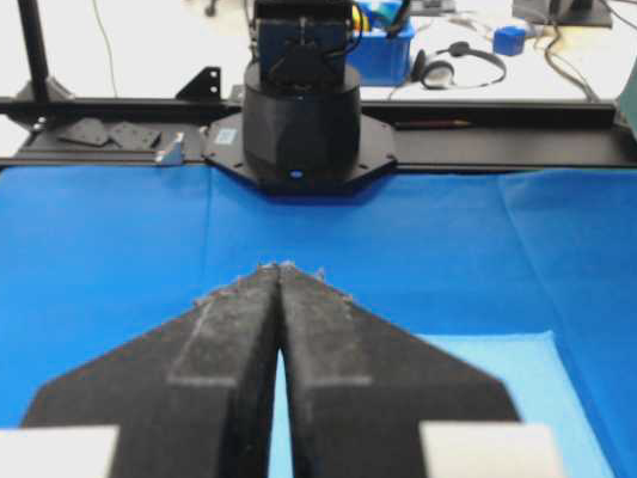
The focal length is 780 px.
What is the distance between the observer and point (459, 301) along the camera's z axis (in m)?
0.622

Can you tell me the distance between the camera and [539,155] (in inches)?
33.82

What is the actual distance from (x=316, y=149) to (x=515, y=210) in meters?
0.201

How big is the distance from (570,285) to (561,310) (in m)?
0.039

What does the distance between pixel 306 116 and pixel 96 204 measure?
0.706 ft

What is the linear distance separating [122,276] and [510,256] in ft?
1.091

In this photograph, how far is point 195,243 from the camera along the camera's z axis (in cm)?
68.0

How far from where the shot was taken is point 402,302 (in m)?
0.617

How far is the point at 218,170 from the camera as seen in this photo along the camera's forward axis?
2.611 feet

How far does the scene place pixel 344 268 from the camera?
0.657 metres

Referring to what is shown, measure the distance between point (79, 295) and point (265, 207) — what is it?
20.8 cm

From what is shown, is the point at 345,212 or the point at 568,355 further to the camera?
the point at 345,212

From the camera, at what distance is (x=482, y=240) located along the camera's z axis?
70.4 cm

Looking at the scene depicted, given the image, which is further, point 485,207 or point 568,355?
point 485,207

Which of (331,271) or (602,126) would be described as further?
(602,126)

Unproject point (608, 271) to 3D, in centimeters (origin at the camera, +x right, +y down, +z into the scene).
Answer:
(24.7, 2.8, 66.9)

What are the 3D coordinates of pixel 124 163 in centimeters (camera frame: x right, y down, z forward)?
(-20.3, -8.0, 80.9)

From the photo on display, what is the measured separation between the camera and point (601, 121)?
3.062ft

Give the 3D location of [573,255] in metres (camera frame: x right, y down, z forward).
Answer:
(0.223, 0.014, 0.690)

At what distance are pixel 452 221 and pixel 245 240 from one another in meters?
0.196

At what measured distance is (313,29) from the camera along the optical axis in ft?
2.138
